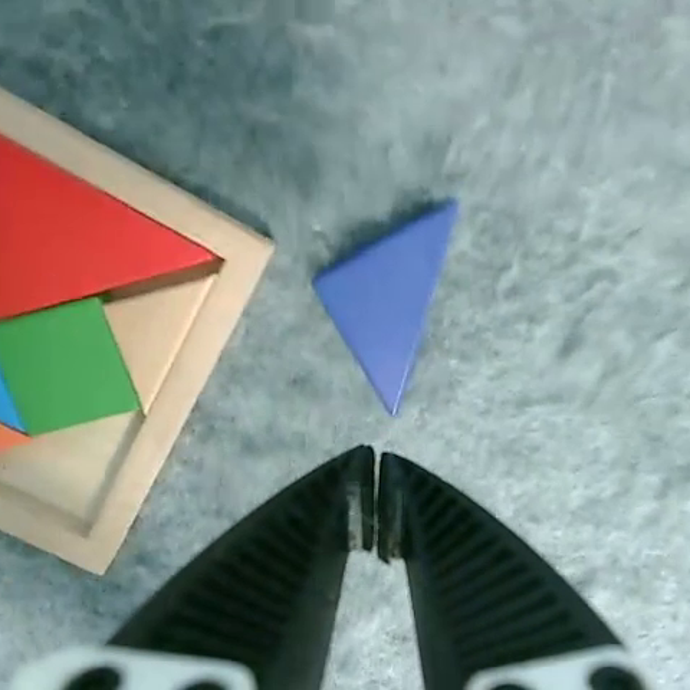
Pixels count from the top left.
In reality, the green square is 3.5 centimetres wide.
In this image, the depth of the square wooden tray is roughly 20.7 centimetres.
